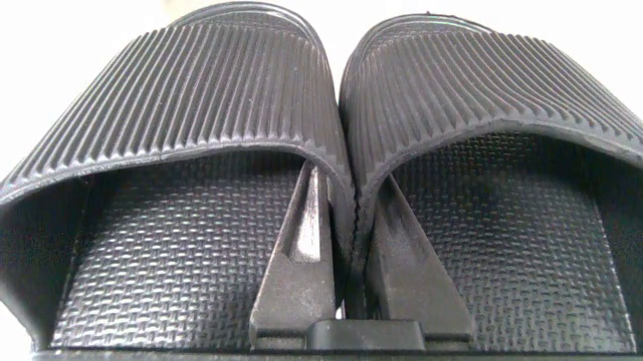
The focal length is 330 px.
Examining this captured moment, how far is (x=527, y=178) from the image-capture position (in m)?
0.129

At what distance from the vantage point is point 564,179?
0.126 meters

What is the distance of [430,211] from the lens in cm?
11.7

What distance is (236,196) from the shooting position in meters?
0.112

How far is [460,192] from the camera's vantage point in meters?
0.122

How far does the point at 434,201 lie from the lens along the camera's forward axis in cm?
12.0

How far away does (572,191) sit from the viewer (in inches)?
4.92

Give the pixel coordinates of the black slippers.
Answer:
(201, 130)
